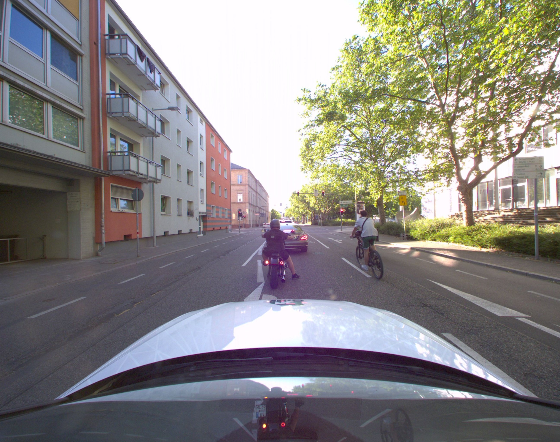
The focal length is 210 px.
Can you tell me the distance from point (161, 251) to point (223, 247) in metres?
3.42

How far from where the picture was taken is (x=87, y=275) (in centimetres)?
673

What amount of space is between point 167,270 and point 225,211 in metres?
22.2

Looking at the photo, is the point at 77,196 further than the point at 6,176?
Yes

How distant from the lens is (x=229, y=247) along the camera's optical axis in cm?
1297

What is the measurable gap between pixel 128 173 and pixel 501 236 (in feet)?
55.1

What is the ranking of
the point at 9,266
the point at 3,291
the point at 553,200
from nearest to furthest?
the point at 3,291 < the point at 9,266 < the point at 553,200

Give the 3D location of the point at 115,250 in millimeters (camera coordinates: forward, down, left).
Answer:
(10608, 1542, 8520)

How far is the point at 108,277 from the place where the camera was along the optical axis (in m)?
6.41

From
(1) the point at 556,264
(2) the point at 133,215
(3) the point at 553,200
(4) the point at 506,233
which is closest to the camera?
(1) the point at 556,264

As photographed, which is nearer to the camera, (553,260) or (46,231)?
(553,260)

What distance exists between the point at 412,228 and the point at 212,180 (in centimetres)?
2032

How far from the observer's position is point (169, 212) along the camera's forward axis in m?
15.4

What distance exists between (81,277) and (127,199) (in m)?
6.46

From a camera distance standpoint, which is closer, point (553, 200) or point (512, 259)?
point (512, 259)

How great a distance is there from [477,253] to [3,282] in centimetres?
1600

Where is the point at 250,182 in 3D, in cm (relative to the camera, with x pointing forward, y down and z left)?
(5185, -907, 838)

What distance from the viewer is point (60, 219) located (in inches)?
357

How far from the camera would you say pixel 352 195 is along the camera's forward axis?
51.5 metres

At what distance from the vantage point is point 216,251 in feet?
37.5

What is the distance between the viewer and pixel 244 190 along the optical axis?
48.7m

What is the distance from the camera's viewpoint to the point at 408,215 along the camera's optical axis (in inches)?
688

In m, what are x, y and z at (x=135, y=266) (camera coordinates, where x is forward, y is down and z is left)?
(7.96, 1.77, 5.65)
